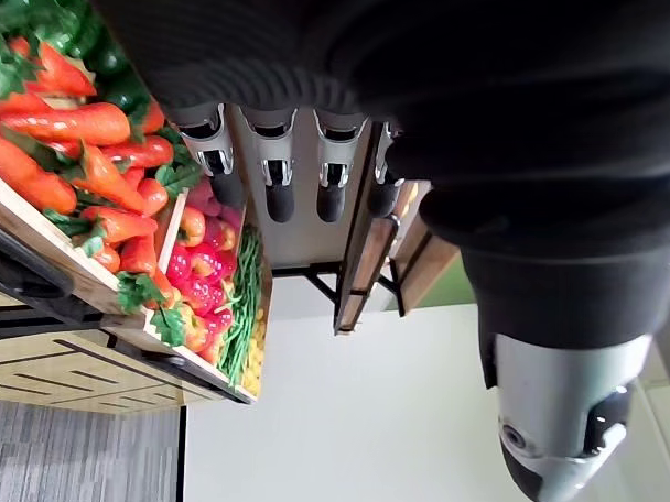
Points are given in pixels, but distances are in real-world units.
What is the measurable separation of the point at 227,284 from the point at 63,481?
988 mm

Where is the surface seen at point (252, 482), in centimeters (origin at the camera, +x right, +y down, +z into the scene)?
(-49.4, 139.8, 196.4)

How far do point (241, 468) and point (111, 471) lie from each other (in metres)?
0.877

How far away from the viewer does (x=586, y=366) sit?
7.1 cm

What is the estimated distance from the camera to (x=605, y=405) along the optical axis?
0.085 meters

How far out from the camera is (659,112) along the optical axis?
0.144ft

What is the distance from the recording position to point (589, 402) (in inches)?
3.34

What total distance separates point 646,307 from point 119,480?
186.5 cm

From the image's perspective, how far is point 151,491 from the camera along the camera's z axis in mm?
1605

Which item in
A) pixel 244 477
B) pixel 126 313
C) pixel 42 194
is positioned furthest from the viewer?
pixel 244 477

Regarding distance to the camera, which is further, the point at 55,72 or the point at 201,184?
the point at 201,184

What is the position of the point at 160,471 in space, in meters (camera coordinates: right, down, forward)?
(-0.906, 1.148, 1.708)

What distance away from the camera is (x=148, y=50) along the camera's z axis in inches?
2.76

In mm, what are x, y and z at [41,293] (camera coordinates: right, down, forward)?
(-310, 45, 358)

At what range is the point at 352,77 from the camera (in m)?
0.066

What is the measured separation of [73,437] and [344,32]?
1.548m

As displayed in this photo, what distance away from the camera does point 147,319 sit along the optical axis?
0.460 metres

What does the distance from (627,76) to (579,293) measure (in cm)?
3.6

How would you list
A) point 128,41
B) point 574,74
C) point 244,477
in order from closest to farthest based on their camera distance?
point 574,74
point 128,41
point 244,477

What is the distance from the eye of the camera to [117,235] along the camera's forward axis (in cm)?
37.3

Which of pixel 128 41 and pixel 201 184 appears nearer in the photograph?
pixel 128 41

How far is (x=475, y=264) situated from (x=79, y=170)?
0.373 meters
